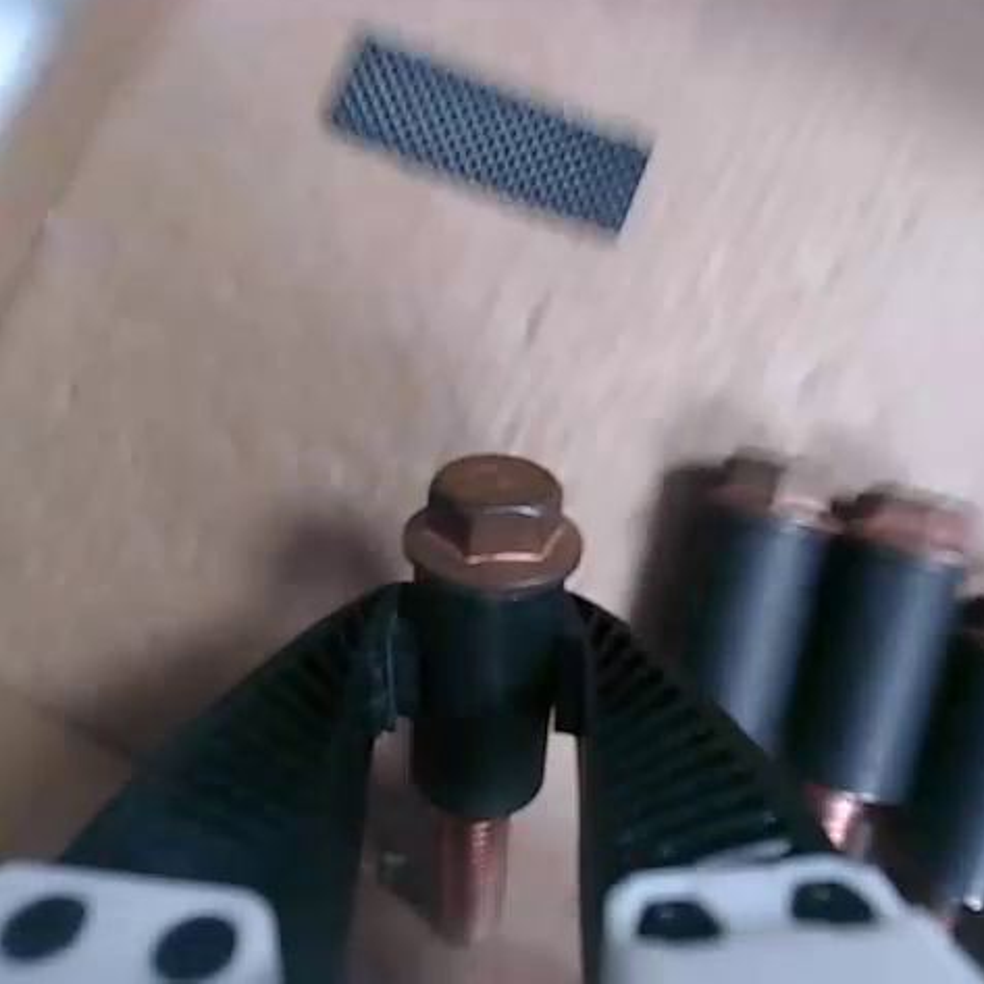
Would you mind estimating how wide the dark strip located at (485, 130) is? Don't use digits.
seventeen millimetres
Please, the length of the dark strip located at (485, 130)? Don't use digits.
fifty millimetres
